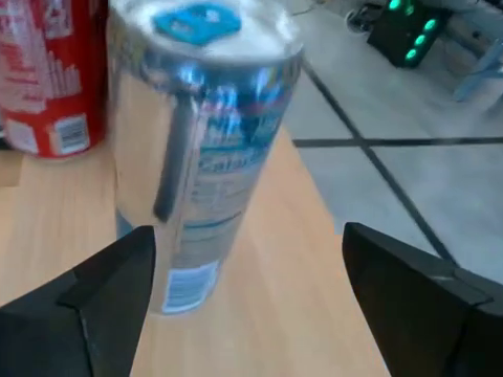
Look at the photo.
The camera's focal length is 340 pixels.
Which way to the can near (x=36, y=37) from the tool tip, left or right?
That's left.

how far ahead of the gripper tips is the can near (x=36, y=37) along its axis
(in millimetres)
Roughly 82 mm ahead of the tips.

